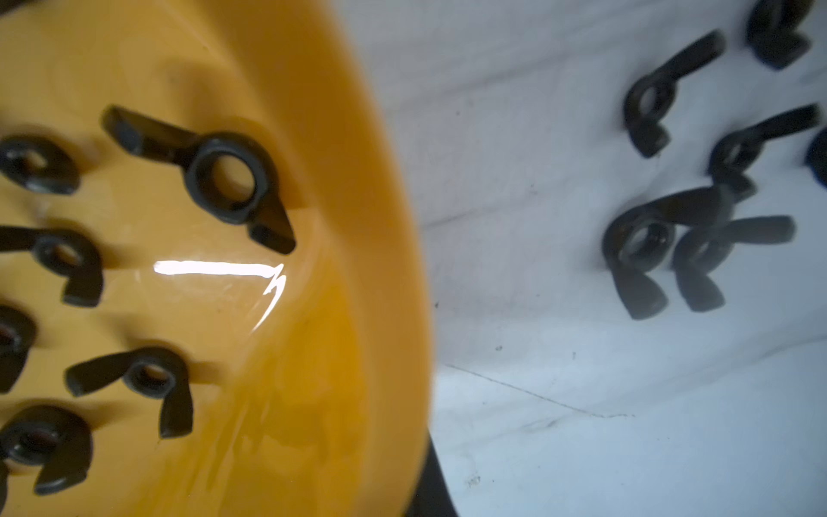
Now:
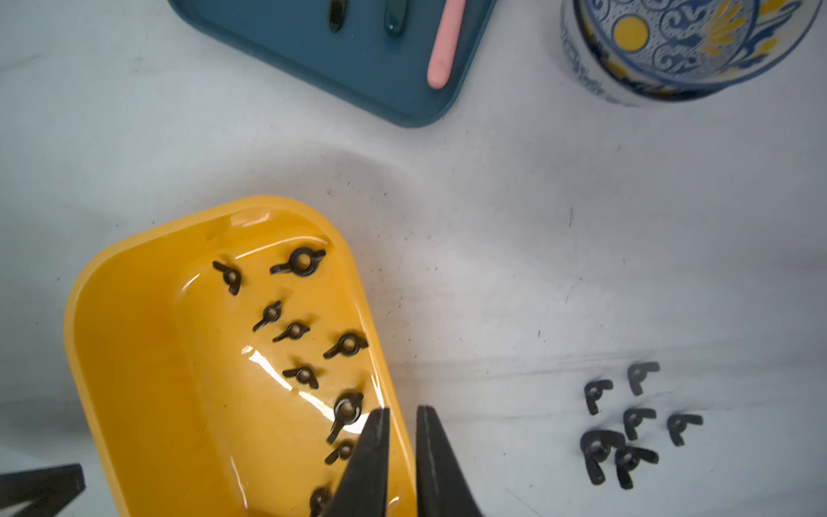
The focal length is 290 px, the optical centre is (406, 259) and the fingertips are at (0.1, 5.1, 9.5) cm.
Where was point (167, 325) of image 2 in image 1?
out of view
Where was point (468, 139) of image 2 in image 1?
out of view
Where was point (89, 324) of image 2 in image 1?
out of view
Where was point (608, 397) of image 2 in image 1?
[687, 100]
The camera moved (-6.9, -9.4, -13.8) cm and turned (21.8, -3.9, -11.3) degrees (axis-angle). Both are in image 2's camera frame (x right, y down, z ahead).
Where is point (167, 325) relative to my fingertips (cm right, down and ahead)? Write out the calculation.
In image 1: out of view, so can't triangulate
Depth: about 21.2 cm
Right of the camera: about -17.5 cm
Down from the camera: about 4.5 cm
Offset = (right, down, depth) - fingertips = (-17.5, 4.5, 21.2) - (0.1, 5.1, 9.5) = (-17.6, -0.6, 11.7) cm
Between the fingers? no
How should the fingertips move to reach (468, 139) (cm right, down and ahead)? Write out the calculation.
In image 1: out of view, so can't triangulate
Depth: about 21.6 cm
Right of the camera: about 4.7 cm
Down from the camera: about -8.3 cm
Offset = (right, down, depth) - fingertips = (4.7, -8.3, 21.6) - (0.1, 5.1, 9.5) = (4.6, -13.4, 12.1) cm
Between the fingers? no
